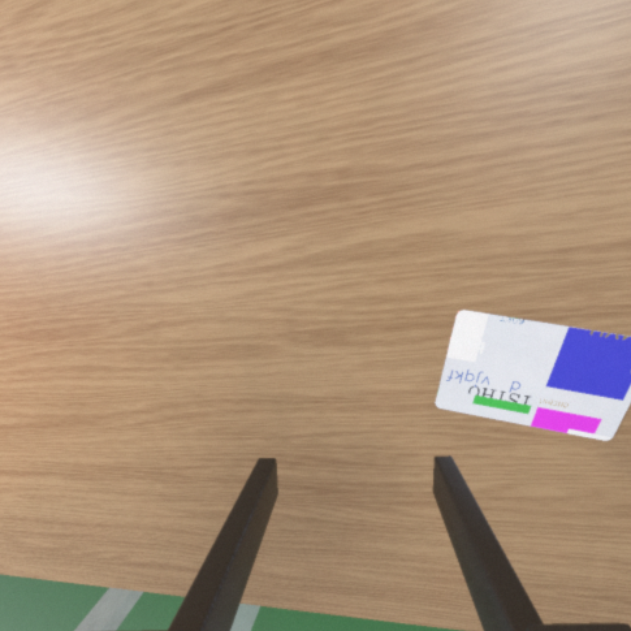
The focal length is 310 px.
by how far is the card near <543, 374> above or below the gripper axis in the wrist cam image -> Up 0.020 m
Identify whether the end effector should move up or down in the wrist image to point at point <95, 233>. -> Up
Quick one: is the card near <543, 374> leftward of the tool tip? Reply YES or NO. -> NO
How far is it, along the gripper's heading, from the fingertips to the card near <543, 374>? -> 0.045 m
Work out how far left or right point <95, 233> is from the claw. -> Left 0.136 m
